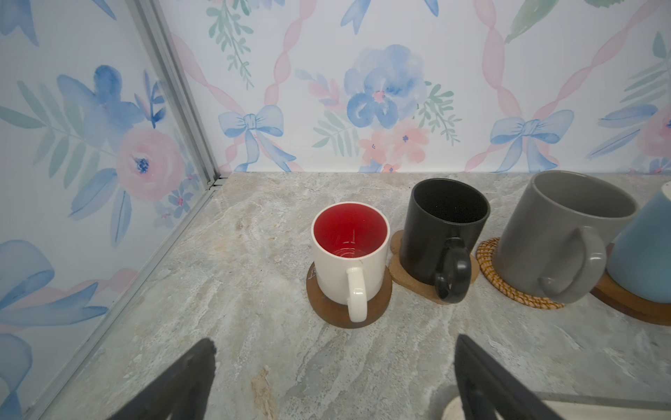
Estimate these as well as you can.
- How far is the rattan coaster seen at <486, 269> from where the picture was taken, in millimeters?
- Approximately 310 mm.
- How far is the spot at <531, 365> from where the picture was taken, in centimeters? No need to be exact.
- 23 cm.
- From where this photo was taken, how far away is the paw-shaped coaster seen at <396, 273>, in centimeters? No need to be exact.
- Depth: 31 cm.
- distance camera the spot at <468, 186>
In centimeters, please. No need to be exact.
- 28 cm or so.
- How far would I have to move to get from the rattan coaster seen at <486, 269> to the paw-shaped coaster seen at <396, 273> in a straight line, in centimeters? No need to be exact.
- Approximately 12 cm.
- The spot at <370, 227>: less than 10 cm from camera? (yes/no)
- no
